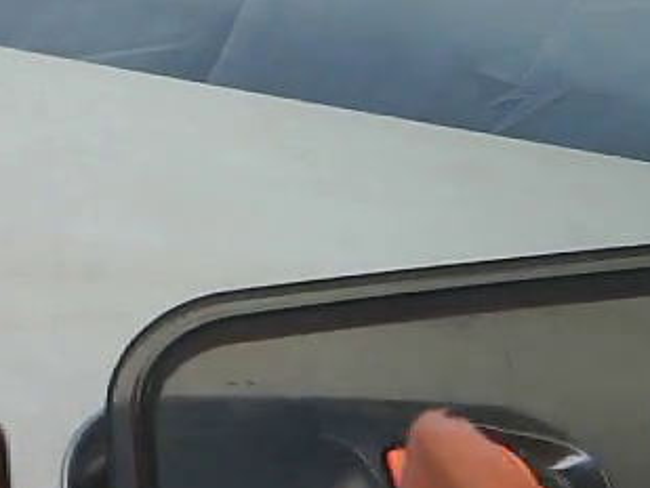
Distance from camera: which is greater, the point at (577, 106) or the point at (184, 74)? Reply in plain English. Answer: It's the point at (577, 106).
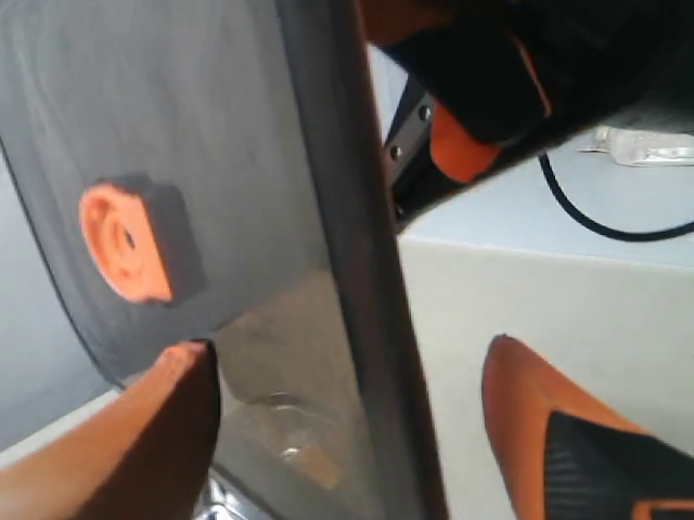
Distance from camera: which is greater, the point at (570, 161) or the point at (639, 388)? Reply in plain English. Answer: It's the point at (570, 161).
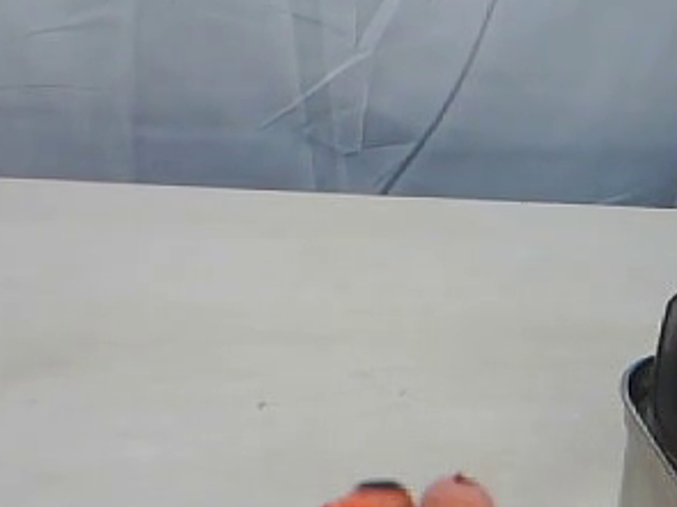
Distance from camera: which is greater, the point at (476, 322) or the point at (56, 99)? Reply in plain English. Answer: It's the point at (56, 99).
